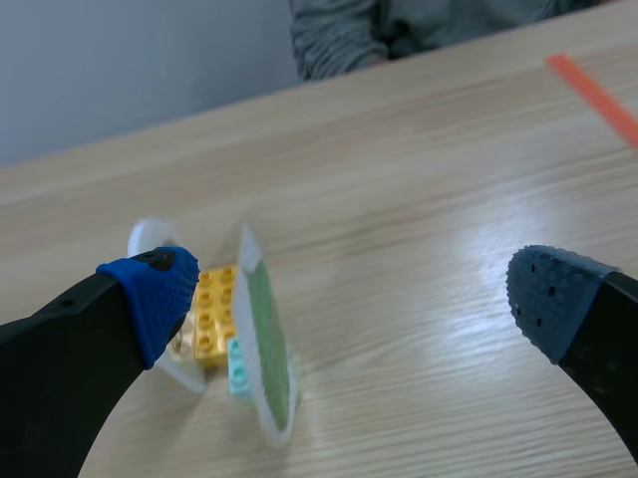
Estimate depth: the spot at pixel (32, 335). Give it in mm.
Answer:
62 millimeters
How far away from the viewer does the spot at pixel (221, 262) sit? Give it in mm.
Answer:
315 millimeters
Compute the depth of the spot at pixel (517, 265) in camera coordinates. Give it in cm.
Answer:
10.2 centimeters
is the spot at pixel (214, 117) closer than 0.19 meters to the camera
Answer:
nope
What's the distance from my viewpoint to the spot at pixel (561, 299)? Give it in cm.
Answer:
8.7 centimeters
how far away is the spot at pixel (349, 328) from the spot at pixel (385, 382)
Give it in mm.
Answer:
43 millimeters
